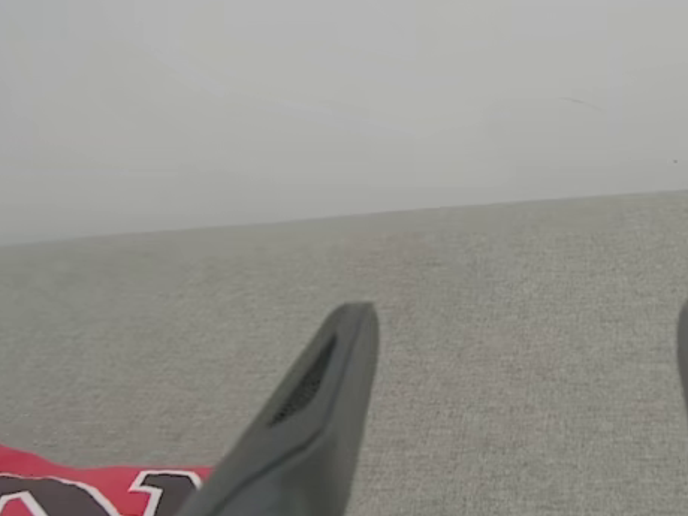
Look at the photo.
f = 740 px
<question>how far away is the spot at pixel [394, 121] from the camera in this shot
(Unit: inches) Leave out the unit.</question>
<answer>26.8</answer>
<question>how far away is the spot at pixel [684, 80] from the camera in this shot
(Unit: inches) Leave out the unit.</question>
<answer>23.1</answer>
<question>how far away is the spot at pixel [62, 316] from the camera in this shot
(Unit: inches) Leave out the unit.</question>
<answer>18.8</answer>
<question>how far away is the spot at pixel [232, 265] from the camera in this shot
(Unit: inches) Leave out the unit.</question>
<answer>19.2</answer>
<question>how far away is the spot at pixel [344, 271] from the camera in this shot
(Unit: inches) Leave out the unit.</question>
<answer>17.4</answer>
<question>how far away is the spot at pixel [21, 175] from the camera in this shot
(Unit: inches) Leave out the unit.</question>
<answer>32.1</answer>
